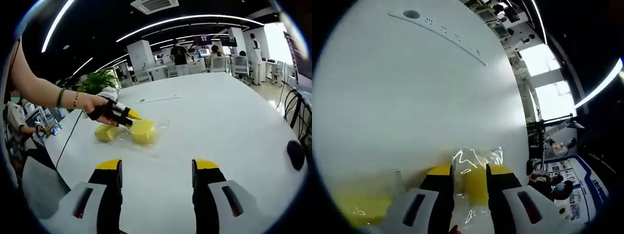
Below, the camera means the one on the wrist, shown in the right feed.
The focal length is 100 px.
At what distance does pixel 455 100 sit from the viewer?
0.157 meters

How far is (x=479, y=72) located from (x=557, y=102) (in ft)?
15.859

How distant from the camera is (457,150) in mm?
138

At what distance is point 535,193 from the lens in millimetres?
49

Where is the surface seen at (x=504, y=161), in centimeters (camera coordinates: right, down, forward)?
(9.2, 11.9, 24.9)

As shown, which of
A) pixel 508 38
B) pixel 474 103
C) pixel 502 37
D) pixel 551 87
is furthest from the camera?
pixel 551 87

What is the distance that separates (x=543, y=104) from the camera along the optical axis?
11.916 ft

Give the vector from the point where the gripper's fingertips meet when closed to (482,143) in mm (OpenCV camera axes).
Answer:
(26, -1, 65)

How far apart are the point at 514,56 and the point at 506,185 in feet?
15.466

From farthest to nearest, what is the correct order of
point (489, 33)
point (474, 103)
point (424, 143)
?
point (489, 33)
point (474, 103)
point (424, 143)

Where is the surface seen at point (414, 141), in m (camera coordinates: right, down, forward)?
(-0.060, 0.026, 0.096)

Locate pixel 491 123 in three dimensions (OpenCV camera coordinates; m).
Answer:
(0.049, 0.015, 0.230)

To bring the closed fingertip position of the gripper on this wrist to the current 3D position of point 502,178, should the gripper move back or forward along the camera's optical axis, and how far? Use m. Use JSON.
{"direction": "back", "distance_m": 0.041}

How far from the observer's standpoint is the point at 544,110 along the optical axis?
3618 millimetres

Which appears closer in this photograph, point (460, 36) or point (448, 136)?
point (448, 136)

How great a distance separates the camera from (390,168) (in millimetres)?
67

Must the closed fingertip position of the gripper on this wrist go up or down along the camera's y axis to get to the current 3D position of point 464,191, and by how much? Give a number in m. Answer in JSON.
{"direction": "down", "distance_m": 0.057}

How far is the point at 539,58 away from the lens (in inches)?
140.64

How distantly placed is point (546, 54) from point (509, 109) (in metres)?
5.618

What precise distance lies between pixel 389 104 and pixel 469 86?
0.476ft

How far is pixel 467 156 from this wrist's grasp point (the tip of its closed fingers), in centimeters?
2.5

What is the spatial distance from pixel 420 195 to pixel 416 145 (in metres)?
0.056

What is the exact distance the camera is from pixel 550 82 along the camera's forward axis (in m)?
3.391

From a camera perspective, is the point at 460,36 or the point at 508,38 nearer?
the point at 460,36

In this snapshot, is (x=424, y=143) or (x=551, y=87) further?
(x=551, y=87)

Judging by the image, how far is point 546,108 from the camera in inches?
139.72

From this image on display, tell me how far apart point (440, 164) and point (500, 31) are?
310.0 centimetres
